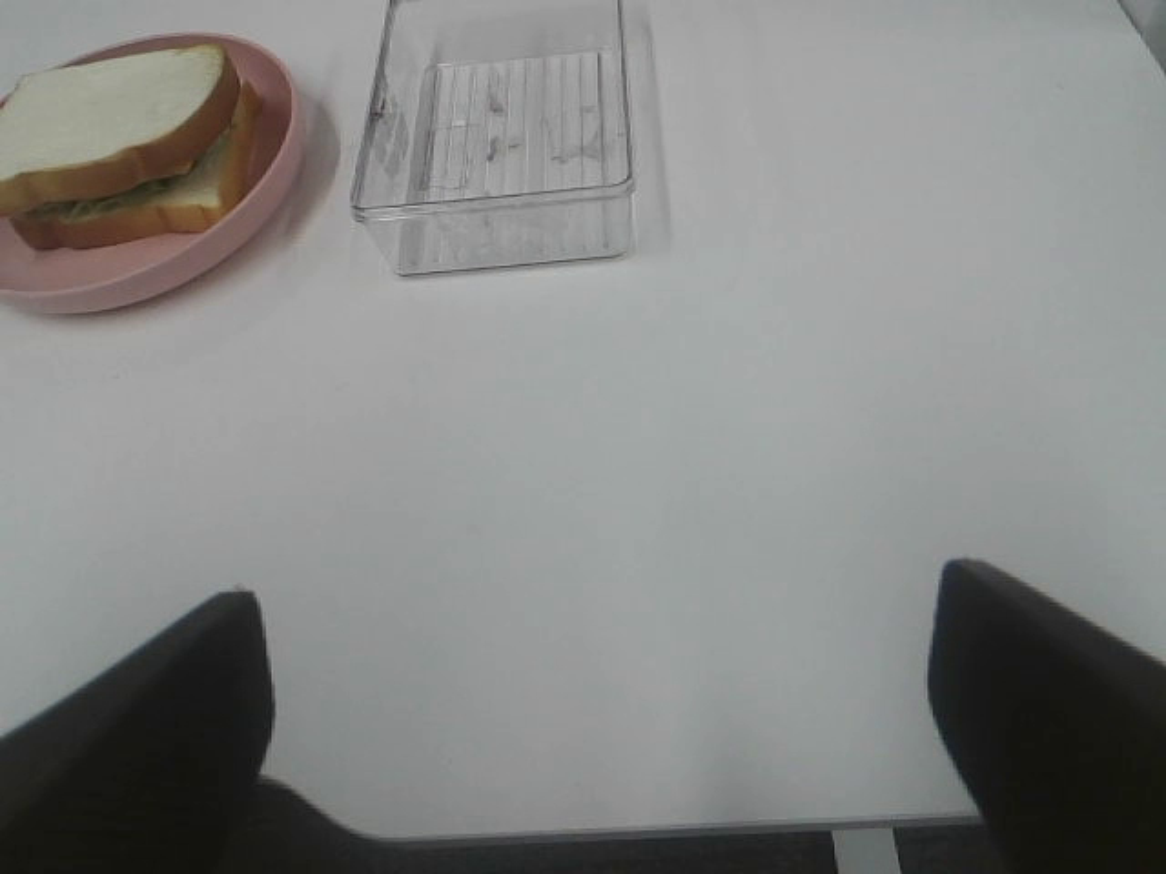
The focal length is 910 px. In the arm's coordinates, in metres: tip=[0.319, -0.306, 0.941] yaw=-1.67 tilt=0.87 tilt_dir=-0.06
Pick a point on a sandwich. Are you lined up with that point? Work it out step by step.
Sandwich: at (122, 150)
Spot straight below the gripper: (599, 801)
Gap right in the image ≈ -0.232 m
Gap up in the image ≈ 0.302 m
Image right, in the arm's axes = (cos(yaw), sin(yaw)) = (cos(-1.67), sin(-1.67)) = (-0.099, -0.995)
Image up, in the arm's axes = (-sin(yaw), cos(yaw)) = (0.995, -0.099)
Move = gap right × image right + gap up × image up = -0.232 × (-0.099, -0.995) + 0.302 × (0.995, -0.099) = (0.323, 0.201) m
New position = tip + move = (0.319, -0.306) + (0.323, 0.201) = (0.642, -0.105) m
Length of the move = √(0.323² + 0.201²) = 0.380 m
Lined up (within 0.02 m)? 0.380 ≥ 0.02, so no
